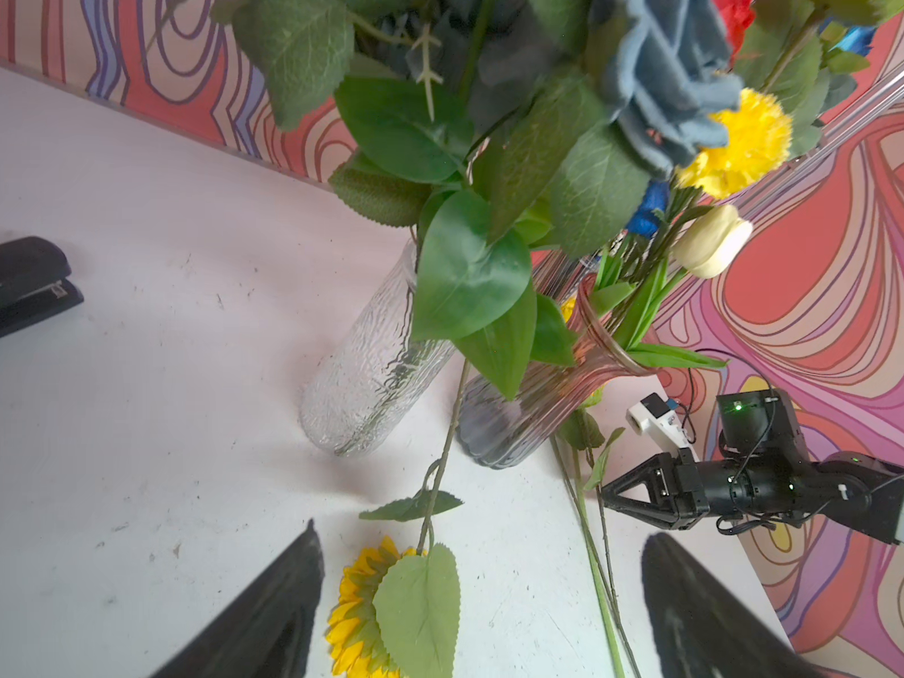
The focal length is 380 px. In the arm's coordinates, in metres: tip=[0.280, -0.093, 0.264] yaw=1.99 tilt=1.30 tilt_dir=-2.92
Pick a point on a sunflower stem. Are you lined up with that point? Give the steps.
Sunflower stem: pixel (426, 525)
Where the gripper would land if it went straight down: (250, 658)
Error right in the image ≈ 0.069 m
Error up in the image ≈ 0.064 m
Image right, in the arm's axes = (cos(yaw), sin(yaw)) = (cos(1.99), sin(1.99)) = (-0.407, 0.913)
Image up, in the arm's axes = (-sin(yaw), cos(yaw)) = (-0.913, -0.407)
Move = error right * image right + error up * image up = 0.069 * (-0.407, 0.913) + 0.064 * (-0.913, -0.407) = (-0.087, 0.037) m
Goal = tip + move = (0.280, -0.093) + (-0.087, 0.037) = (0.193, -0.056) m
Length of the move = sqrt((-0.087)^2 + 0.037^2) = 0.095 m
Lined up (within 0.02 m)? 0.095 >= 0.02, so no
